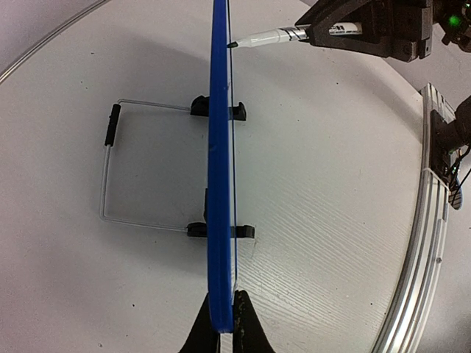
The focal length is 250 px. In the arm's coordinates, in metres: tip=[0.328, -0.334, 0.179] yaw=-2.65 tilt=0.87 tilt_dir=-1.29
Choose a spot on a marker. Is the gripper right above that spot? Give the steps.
Marker: pixel (342, 29)
Where the gripper would land: (191, 282)
Error right in the picture ≈ 0.083 m
Error up in the picture ≈ 0.172 m
Picture right, in the arm's axes = (cos(yaw), sin(yaw)) = (cos(-2.65), sin(-2.65)) = (-0.882, -0.472)
Picture up, in the arm's axes = (-sin(yaw), cos(yaw)) = (0.472, -0.882)
Move = error right × picture right + error up × picture up = 0.083 × (-0.882, -0.472) + 0.172 × (0.472, -0.882) = (0.008, -0.191) m
Goal = tip + move = (0.328, -0.334) + (0.008, -0.191) = (0.336, -0.525) m
Distance to move = √(0.008² + (-0.191)²) = 0.191 m
Lined up (within 0.02 m)? 0.191 ≥ 0.02, so no
